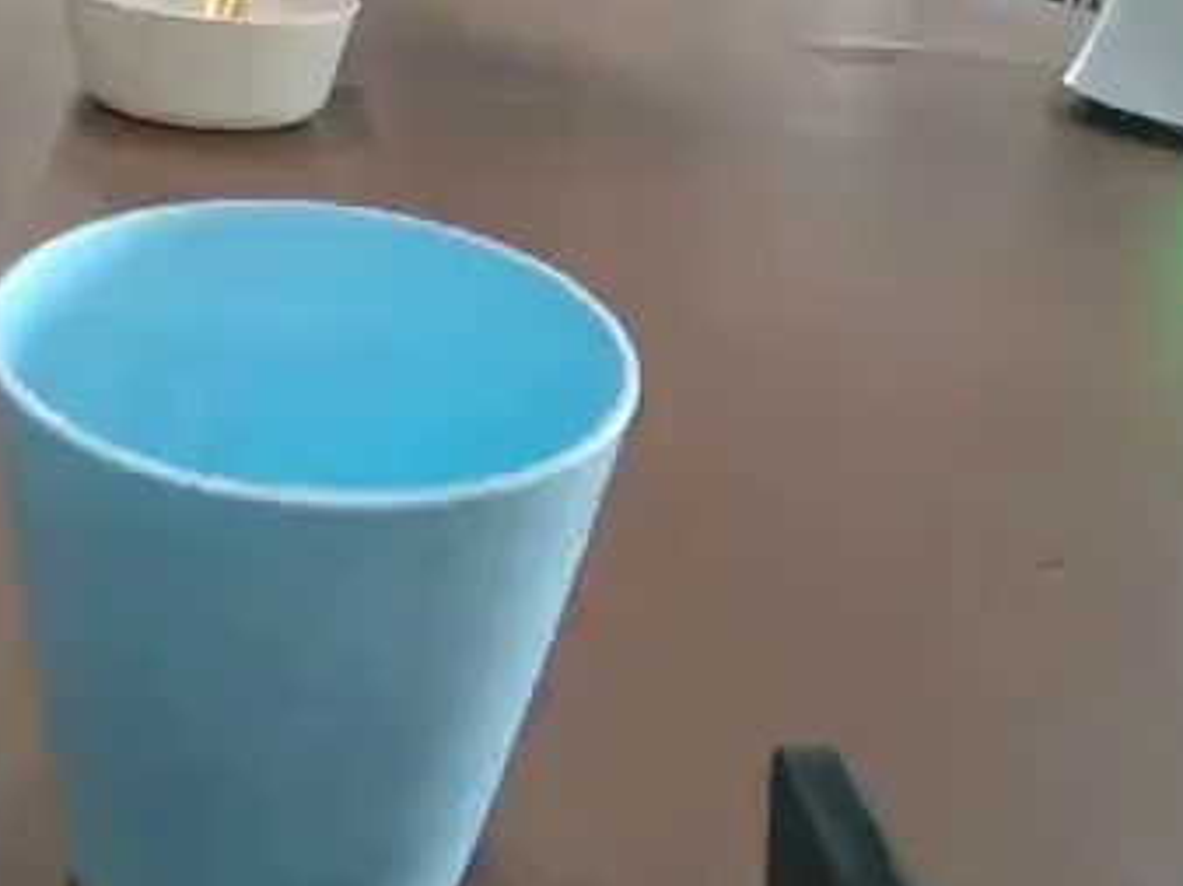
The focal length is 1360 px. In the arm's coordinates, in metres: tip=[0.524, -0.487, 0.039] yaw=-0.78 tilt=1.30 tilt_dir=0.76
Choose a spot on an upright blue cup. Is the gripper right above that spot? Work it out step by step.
Upright blue cup: at (306, 579)
Going straight down, the gripper lands at: (381, 771)
Gap right in the image: about -0.010 m
Gap up in the image: about -0.013 m (as if seen from straight overhead; perspective puts the point's pixel above the landing spot)
Image right, in the arm's axes = (cos(yaw), sin(yaw)) = (cos(-0.78), sin(-0.78)) = (0.711, -0.703)
Image up, in the arm's axes = (-sin(yaw), cos(yaw)) = (0.703, 0.711)
Move = gap right * image right + gap up * image up = -0.010 * (0.711, -0.703) + (-0.013) * (0.703, 0.711) = (-0.016, -0.002) m
Goal = tip + move = (0.524, -0.487) + (-0.016, -0.002) = (0.508, -0.489) m
Distance to move = sqrt((-0.016)^2 + (-0.002)^2) = 0.016 m
Lined up (within 0.02 m)? 0.016 < 0.02, so yes
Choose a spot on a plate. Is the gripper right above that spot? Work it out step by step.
Plate: at (211, 40)
Going straight down, the gripper lands at: (381, 771)
Gap right in the image: about -0.088 m
Gap up in the image: about 0.372 m
Image right, in the arm's axes = (cos(yaw), sin(yaw)) = (cos(-0.78), sin(-0.78)) = (0.711, -0.703)
Image up, in the arm's axes = (-sin(yaw), cos(yaw)) = (0.703, 0.711)
Move = gap right * image right + gap up * image up = -0.088 * (0.711, -0.703) + 0.372 * (0.703, 0.711) = (0.199, 0.326) m
Goal = tip + move = (0.524, -0.487) + (0.199, 0.326) = (0.723, -0.161) m
Distance to move = sqrt(0.199^2 + 0.326^2) = 0.382 m
Lined up (within 0.02 m)? 0.382 >= 0.02, so no
